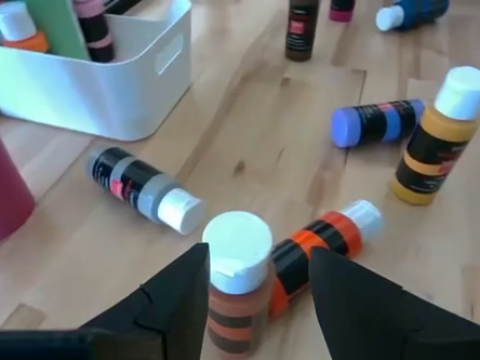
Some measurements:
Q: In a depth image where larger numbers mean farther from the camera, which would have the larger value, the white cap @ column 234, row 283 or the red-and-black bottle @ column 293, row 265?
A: the red-and-black bottle
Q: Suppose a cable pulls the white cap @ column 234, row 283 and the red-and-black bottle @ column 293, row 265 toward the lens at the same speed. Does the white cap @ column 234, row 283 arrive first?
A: yes
